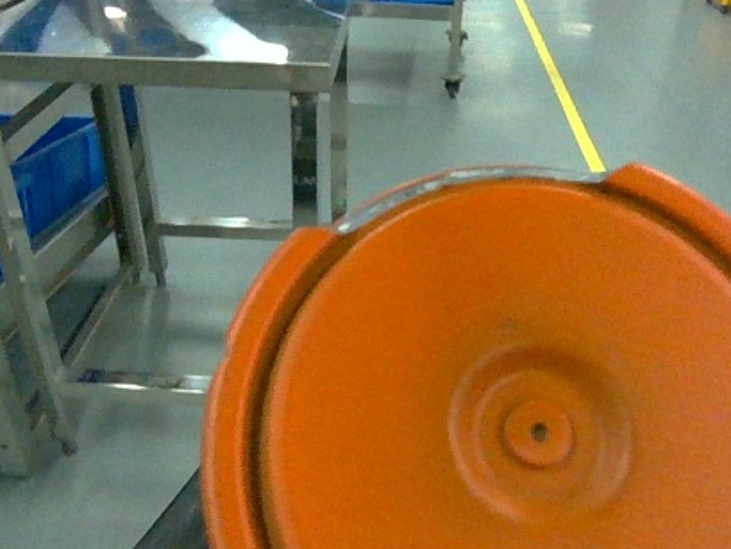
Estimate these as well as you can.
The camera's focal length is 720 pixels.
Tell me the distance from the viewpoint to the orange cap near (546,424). 7.9 centimeters, roughly.
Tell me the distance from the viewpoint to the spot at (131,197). 169.0 centimeters, roughly.
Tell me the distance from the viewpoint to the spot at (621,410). 7.8 centimeters, roughly.
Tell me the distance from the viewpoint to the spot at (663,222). 7.4 centimeters, roughly.
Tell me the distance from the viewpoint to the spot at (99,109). 156.0 centimeters, roughly.
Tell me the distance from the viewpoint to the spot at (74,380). 127.7 centimeters, roughly.
